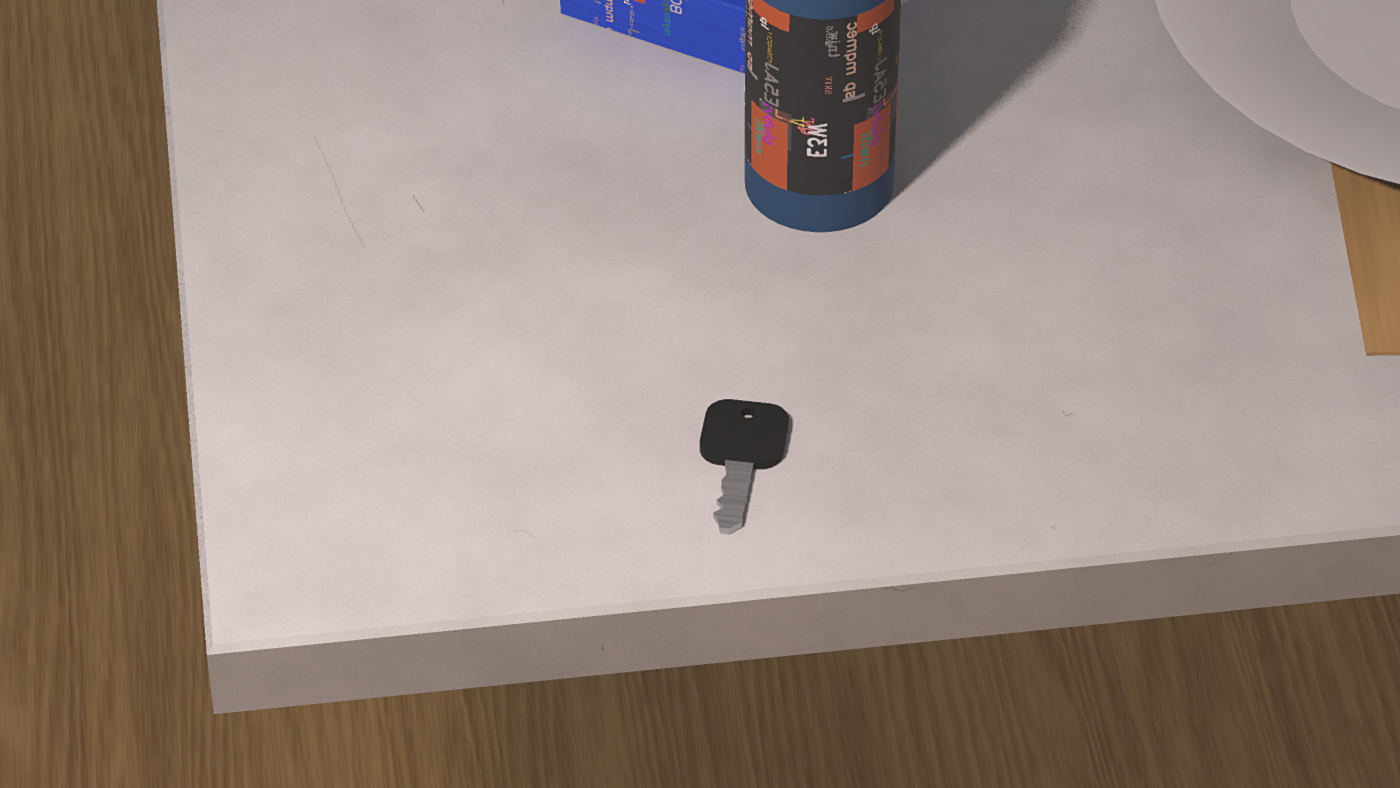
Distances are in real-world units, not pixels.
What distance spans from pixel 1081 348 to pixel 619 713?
1.046 meters

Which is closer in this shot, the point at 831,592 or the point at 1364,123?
the point at 831,592

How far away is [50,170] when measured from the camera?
2.657 metres

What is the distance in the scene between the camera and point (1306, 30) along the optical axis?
143.1 centimetres

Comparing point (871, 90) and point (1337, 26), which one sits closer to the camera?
point (871, 90)

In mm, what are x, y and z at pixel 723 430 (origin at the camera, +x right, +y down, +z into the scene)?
(7, 11, 1308)

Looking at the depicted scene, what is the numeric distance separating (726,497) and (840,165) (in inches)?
4.80

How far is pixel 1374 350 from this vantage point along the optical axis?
4.375 ft

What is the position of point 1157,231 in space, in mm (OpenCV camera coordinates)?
(138, -49, 1373)

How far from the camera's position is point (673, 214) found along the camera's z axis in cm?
137.9

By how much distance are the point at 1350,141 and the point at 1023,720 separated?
39.48 inches

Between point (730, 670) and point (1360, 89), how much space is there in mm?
1012

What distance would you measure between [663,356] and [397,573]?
11.4 centimetres

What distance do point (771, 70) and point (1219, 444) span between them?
17.1 centimetres

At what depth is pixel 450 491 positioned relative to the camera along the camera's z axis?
4.250ft

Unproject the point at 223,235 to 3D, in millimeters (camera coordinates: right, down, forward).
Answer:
(-144, -48, 1372)

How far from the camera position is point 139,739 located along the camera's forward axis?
2.343 m

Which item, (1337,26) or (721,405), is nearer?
(721,405)

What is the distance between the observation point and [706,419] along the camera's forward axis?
1312mm

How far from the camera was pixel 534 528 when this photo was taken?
4.215 feet

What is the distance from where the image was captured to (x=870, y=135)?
1.352 metres
